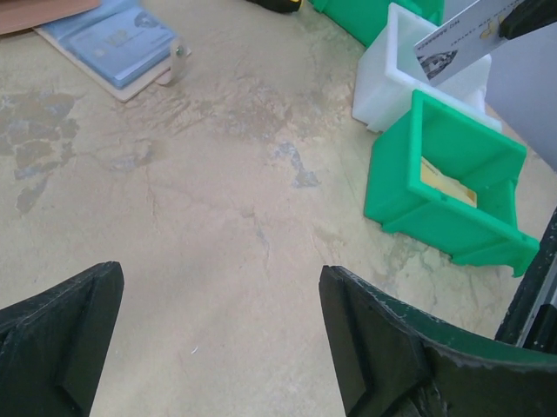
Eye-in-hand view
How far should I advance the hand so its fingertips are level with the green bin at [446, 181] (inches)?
Around 9.0 inches forward.
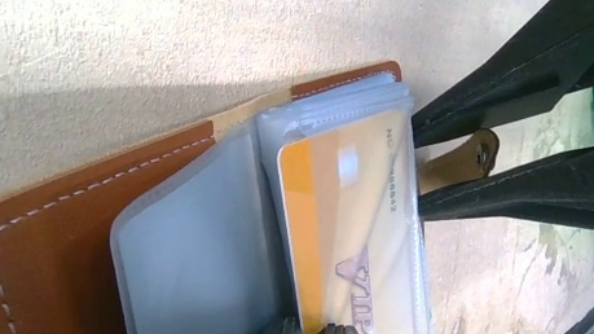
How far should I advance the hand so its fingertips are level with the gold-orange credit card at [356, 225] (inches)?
Around 1.0 inches forward.
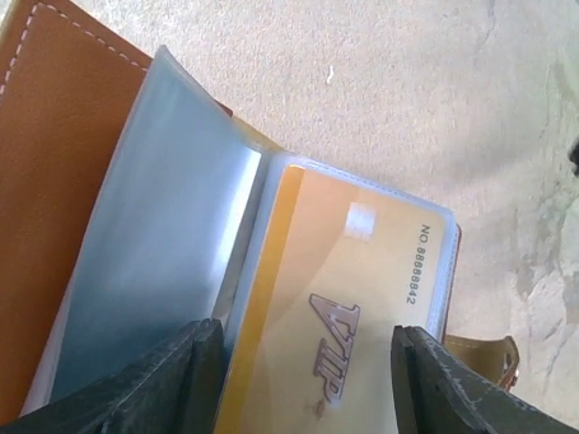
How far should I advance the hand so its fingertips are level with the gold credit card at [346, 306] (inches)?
Around 0.4 inches forward.
